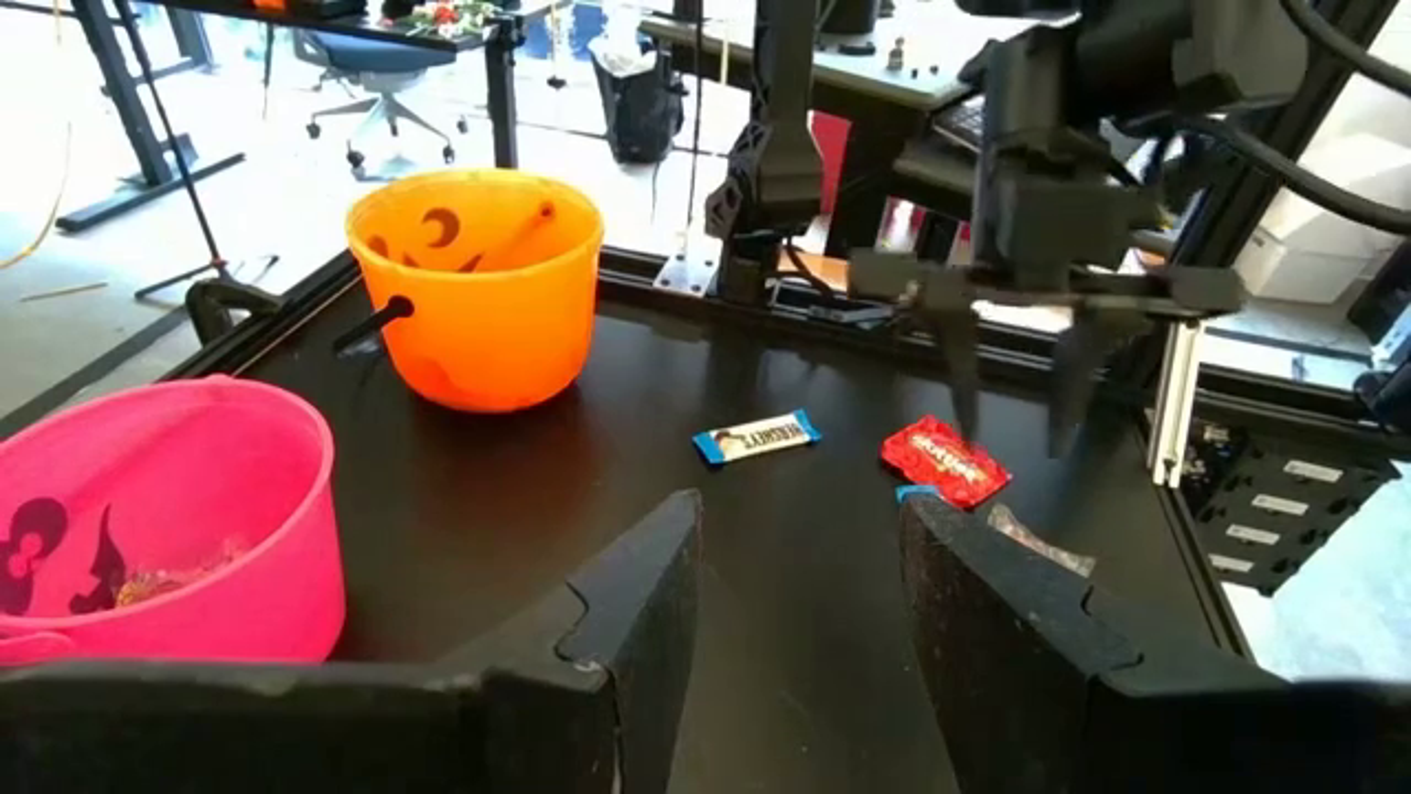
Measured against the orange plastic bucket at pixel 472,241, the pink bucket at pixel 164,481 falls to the left in the image.
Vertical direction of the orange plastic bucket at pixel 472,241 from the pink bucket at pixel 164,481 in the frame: up
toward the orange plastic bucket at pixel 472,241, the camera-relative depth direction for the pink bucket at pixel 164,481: farther
